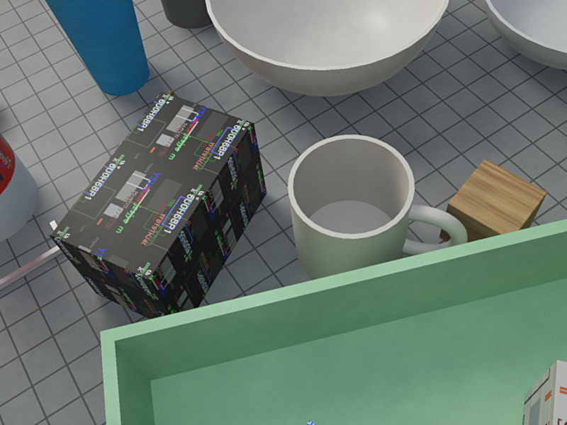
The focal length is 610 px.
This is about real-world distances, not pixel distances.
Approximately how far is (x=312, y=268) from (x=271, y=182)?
90 millimetres

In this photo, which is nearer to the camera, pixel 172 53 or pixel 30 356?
pixel 30 356

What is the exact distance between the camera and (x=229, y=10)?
0.51 metres

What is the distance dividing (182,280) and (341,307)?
0.10m

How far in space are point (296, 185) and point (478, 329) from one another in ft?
0.48

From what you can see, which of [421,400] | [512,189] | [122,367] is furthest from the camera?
[512,189]

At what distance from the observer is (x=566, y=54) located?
0.45 m

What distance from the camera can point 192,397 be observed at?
1.247 ft

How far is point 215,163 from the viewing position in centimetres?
37.5

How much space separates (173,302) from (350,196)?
0.15m

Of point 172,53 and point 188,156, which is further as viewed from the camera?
point 172,53

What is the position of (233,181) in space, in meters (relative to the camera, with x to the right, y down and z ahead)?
(-0.032, -0.020, 0.394)

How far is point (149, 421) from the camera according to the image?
0.36 m

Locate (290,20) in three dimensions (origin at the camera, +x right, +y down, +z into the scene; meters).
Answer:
(0.007, -0.171, 0.547)

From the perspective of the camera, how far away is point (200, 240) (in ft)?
1.24

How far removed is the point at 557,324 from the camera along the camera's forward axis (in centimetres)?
38.6

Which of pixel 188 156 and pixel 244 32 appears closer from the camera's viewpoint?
pixel 188 156

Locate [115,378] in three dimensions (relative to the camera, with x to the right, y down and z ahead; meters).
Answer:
(-0.086, 0.085, 0.316)

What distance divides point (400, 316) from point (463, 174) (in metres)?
0.13

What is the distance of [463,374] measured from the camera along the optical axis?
37.4cm

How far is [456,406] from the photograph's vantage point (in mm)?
364

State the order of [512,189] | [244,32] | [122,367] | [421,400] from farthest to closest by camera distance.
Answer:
[244,32]
[512,189]
[421,400]
[122,367]

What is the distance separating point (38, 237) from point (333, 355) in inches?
9.25
